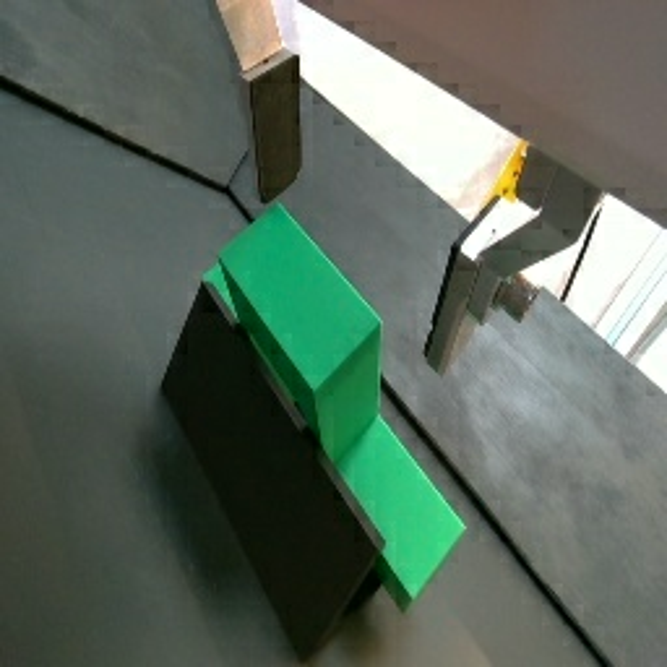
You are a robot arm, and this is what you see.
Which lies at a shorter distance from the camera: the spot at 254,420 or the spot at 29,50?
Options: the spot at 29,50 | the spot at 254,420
the spot at 254,420
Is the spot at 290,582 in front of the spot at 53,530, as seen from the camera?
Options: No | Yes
No
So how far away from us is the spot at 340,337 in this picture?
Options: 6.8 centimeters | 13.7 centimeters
13.7 centimeters
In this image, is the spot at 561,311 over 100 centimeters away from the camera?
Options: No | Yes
No
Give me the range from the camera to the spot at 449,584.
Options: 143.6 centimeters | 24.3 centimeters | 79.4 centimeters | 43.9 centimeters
24.3 centimeters
